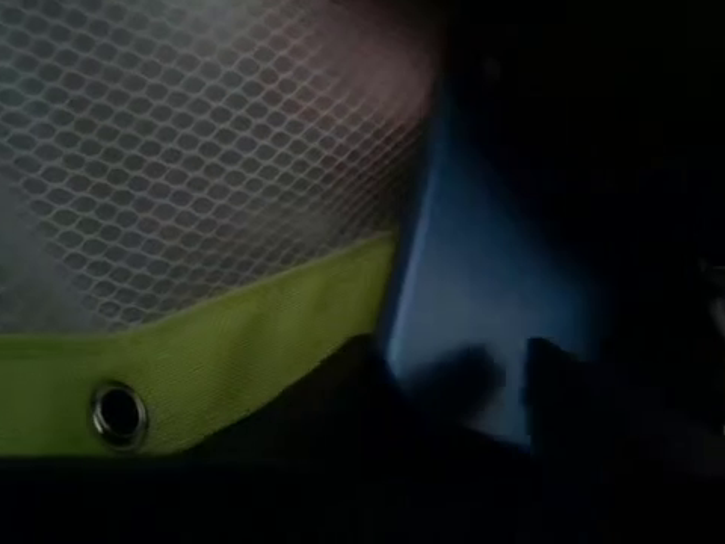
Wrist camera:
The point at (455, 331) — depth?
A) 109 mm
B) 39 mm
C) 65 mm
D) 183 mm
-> A
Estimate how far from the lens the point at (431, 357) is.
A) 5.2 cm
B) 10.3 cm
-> B
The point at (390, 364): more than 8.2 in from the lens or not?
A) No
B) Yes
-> A
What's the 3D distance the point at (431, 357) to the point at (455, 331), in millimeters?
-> 9 mm.
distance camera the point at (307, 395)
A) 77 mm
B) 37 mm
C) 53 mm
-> A
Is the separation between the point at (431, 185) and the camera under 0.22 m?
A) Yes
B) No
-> A
